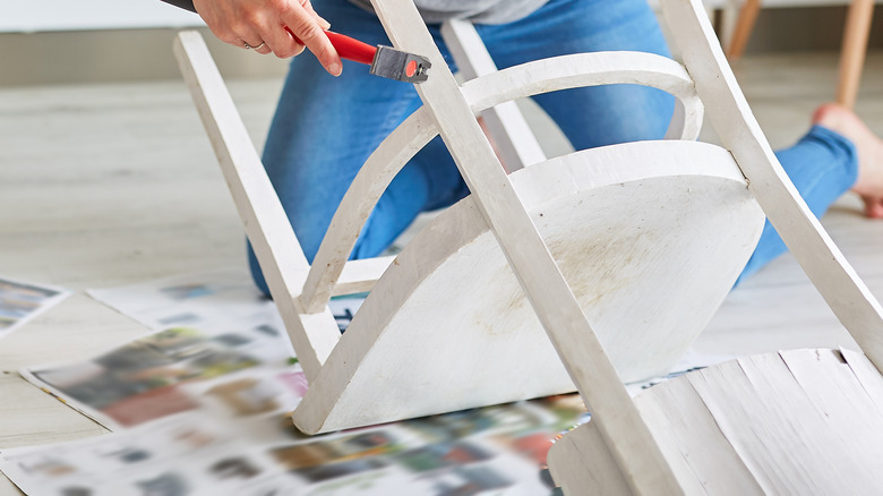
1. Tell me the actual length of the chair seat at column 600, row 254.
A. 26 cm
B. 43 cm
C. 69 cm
B. 43 cm
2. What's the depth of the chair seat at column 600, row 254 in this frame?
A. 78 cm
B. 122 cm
B. 122 cm
